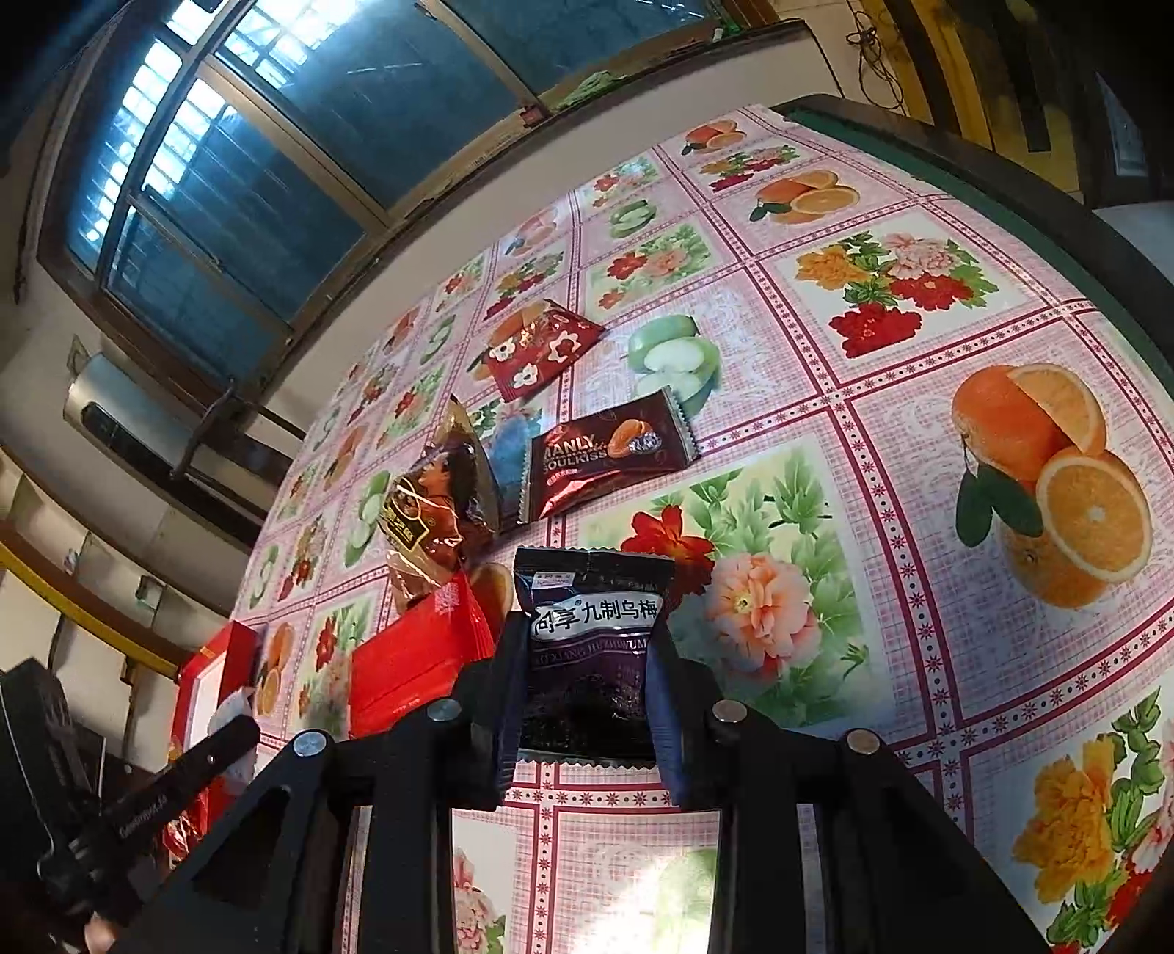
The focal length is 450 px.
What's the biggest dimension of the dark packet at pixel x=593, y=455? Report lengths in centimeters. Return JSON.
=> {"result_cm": 7.4}
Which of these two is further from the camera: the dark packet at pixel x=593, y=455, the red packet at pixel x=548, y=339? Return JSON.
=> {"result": "red packet"}
